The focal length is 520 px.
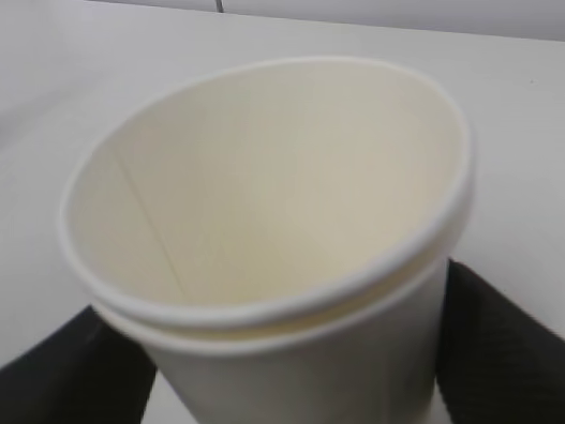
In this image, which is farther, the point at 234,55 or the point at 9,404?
the point at 234,55

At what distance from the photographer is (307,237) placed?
0.449ft

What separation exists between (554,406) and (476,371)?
27 mm

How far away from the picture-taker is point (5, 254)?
0.759 ft

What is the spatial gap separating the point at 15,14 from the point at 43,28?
10.2 cm

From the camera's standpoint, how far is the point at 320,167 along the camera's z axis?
123 mm

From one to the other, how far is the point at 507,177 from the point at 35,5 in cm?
58.9

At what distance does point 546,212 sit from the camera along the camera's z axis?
0.187 metres

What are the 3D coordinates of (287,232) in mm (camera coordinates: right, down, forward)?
(1, 5, 137)

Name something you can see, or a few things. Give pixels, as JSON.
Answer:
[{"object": "cup", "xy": [278, 259]}]

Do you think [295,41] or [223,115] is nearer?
[223,115]

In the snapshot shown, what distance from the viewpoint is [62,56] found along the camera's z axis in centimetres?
43.6

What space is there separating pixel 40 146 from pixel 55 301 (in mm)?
140

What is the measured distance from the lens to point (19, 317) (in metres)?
0.199

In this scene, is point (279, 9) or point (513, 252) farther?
point (279, 9)

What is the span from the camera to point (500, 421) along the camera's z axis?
8.8 cm

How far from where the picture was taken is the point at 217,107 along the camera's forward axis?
0.382ft

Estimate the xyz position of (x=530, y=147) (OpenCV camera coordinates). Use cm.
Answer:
(10.4, -2.7, 21.9)
